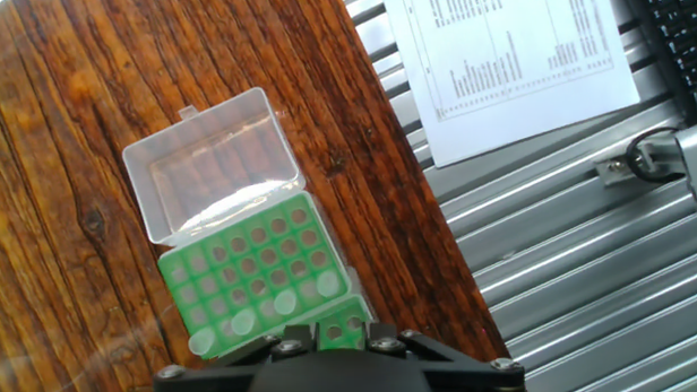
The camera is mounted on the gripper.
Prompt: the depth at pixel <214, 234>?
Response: About 38.3 cm

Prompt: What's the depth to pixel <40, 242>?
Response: About 51.8 cm

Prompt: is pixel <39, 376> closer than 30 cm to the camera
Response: Nope

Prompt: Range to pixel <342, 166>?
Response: About 51.6 cm

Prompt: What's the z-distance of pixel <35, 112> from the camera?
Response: About 50.9 cm

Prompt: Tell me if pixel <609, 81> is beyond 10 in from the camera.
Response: Yep

